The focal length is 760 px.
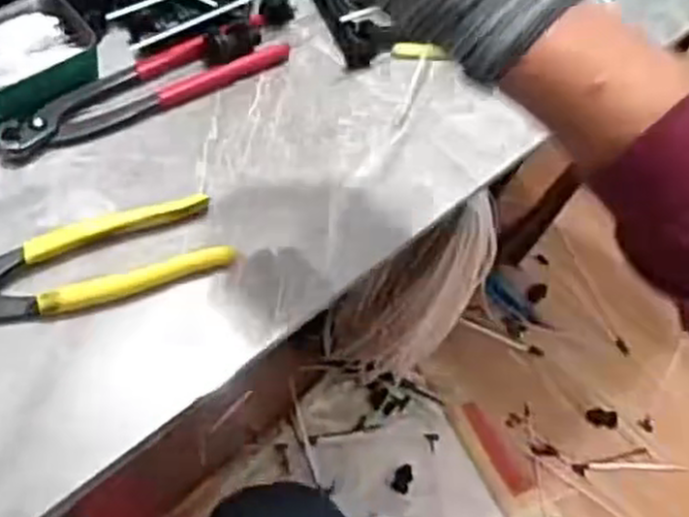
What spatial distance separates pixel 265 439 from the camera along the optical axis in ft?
3.819

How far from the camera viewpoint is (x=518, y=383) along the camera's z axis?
1.331 meters

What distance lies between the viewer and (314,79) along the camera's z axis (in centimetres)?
50.7

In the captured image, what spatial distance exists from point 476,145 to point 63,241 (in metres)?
0.261

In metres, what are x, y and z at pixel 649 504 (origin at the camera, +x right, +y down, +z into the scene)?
(0.426, 0.349, 1.293)

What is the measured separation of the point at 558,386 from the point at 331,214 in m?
0.978

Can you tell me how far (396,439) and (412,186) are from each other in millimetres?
788

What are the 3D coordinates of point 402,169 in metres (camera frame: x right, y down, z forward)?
(0.032, -0.057, 0.488)

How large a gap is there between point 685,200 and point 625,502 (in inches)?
43.09

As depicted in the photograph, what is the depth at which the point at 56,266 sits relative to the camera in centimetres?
40.0

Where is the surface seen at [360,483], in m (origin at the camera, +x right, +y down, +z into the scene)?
(0.009, 0.319, 1.187)

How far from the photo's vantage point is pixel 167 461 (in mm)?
1079

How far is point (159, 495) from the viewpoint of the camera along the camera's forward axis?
1.077m

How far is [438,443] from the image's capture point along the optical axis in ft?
3.976

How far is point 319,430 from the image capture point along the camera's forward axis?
1.197 meters

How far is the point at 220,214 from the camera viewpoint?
438mm

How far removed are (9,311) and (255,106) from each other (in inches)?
7.99
